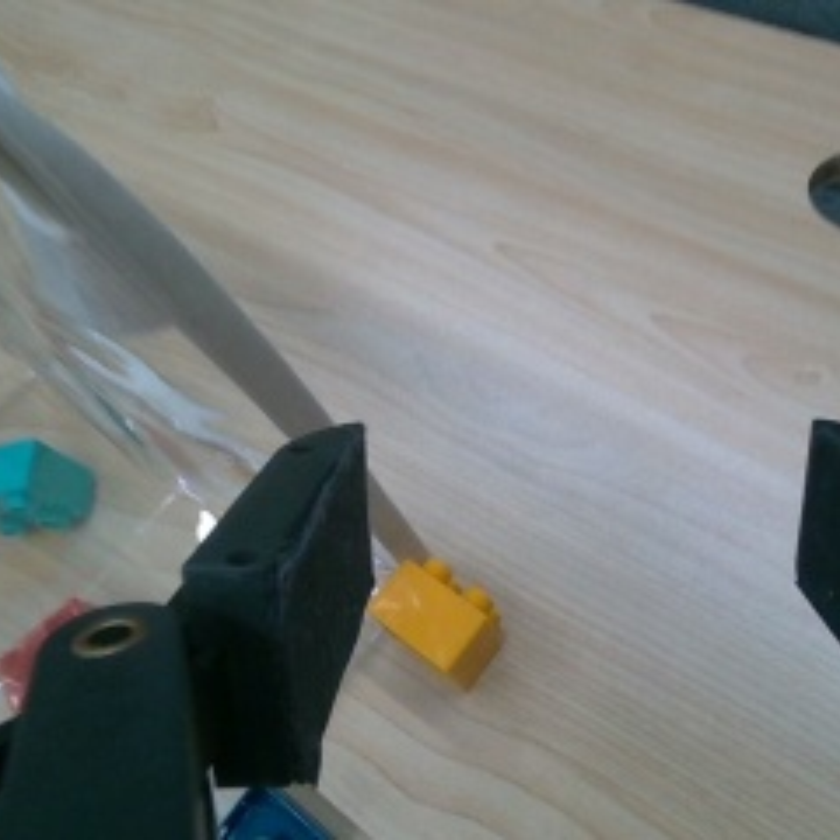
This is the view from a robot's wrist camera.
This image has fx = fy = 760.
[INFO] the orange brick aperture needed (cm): 2.3
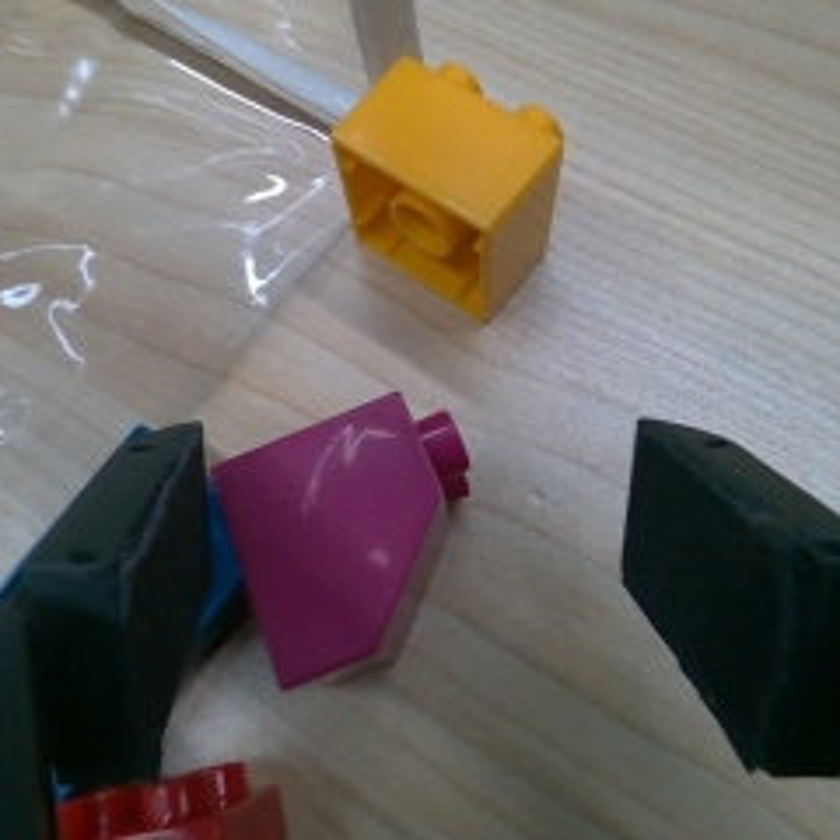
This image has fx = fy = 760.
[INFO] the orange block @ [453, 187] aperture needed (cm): 4.0
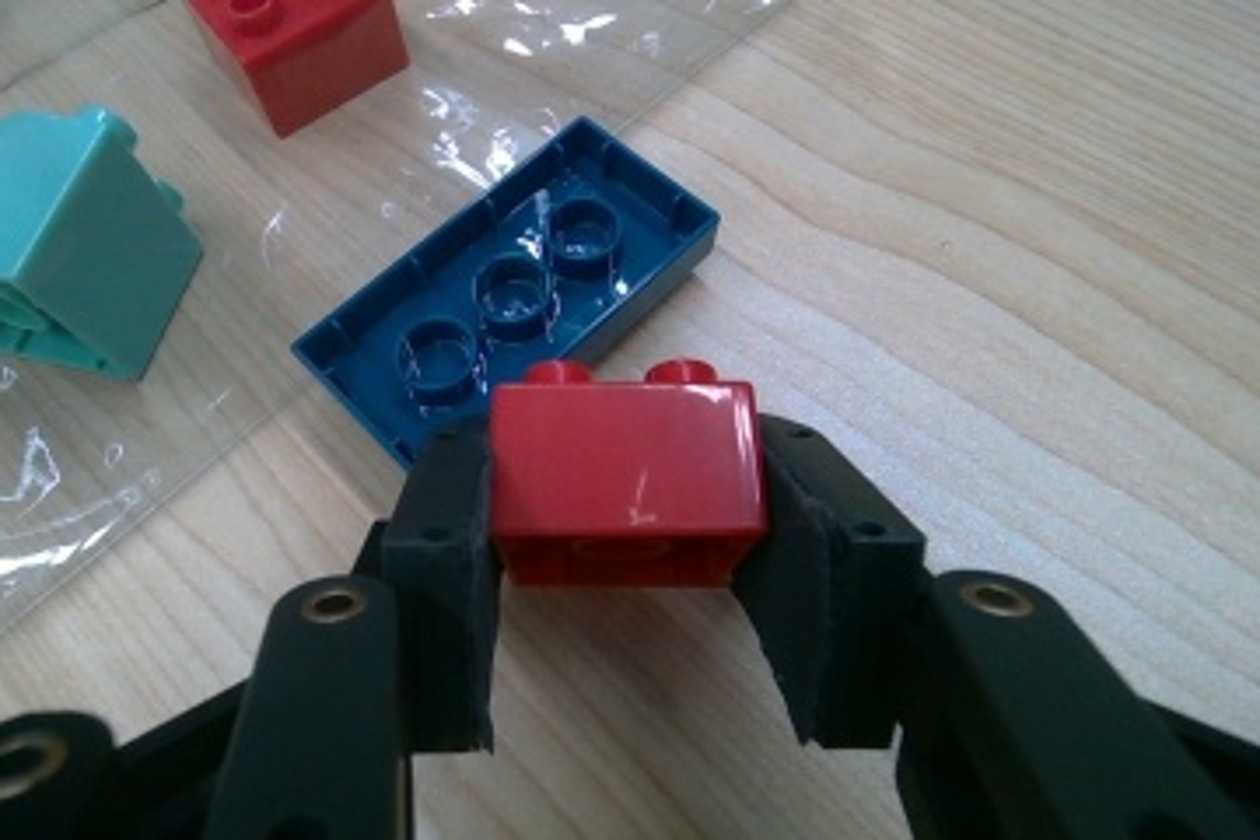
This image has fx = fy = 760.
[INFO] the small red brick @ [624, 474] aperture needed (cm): 2.7
